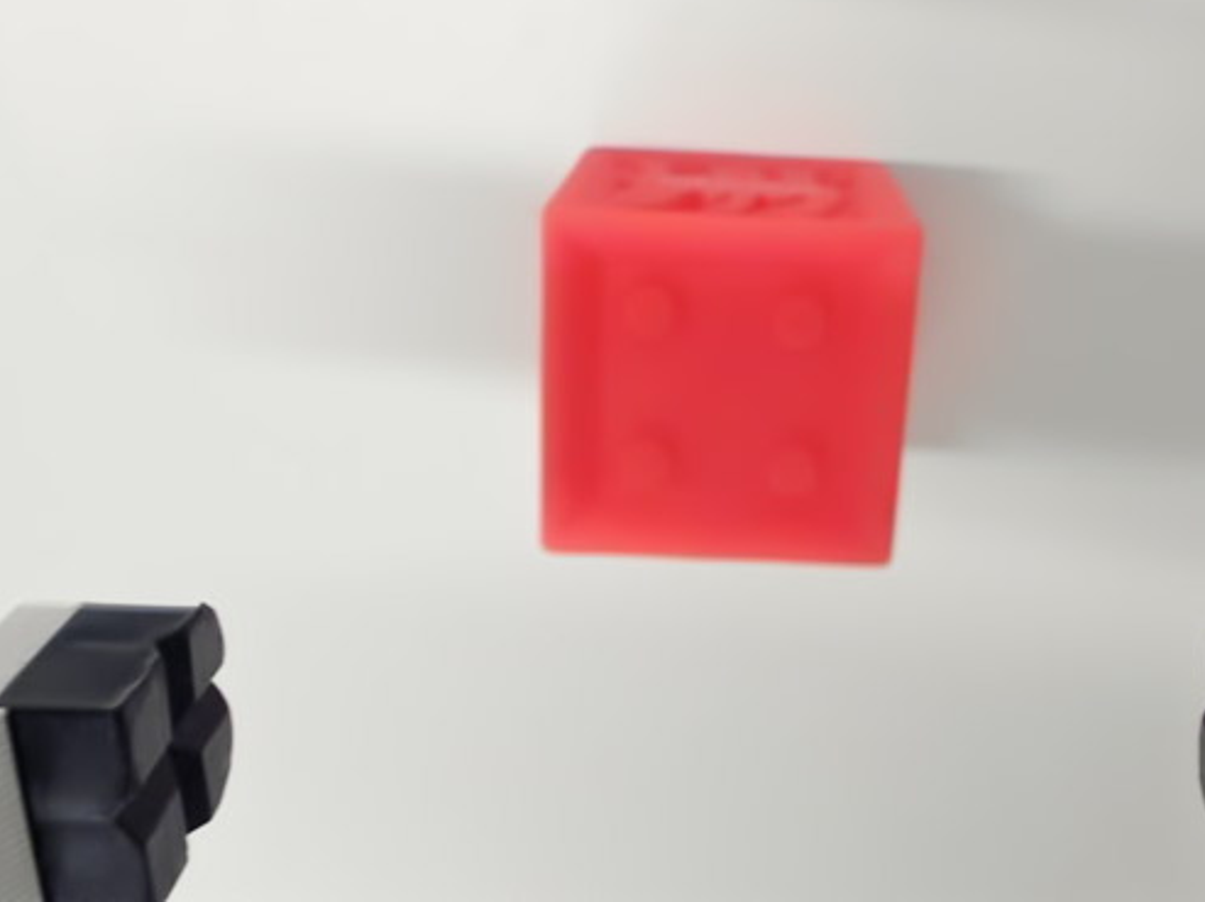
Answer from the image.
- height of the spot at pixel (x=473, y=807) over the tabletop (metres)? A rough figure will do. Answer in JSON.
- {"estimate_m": 0.00}
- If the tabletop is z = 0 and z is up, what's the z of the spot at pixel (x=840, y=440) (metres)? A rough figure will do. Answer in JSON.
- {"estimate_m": 0.05}
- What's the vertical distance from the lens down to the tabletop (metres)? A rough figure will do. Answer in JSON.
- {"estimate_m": 0.22}
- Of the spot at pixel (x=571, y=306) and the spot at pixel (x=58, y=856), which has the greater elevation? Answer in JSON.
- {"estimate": "spot at pixel (x=58, y=856)"}
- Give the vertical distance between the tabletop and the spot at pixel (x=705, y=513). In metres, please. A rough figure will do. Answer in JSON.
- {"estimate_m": 0.05}
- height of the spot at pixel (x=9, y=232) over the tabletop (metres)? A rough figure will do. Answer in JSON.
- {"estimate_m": 0.00}
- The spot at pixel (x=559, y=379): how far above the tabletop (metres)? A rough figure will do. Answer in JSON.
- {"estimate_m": 0.05}
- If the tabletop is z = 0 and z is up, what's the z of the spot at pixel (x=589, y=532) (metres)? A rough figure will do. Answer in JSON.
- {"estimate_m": 0.05}
